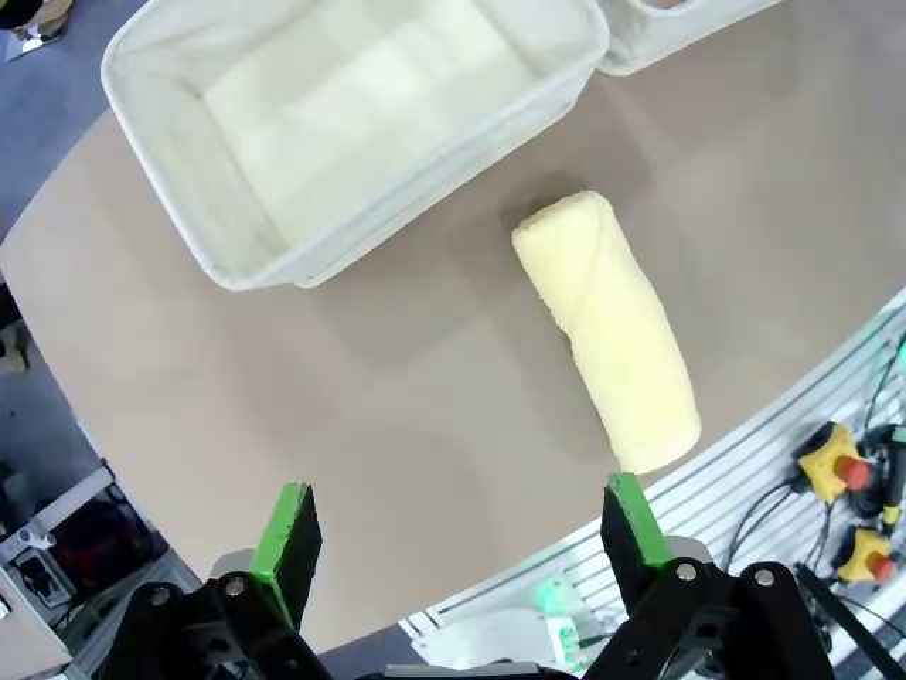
Question: Planning a pinch grasp: is the yellow towel narrower than the 3 cm finger gap? Reply YES or NO.
Answer: NO.

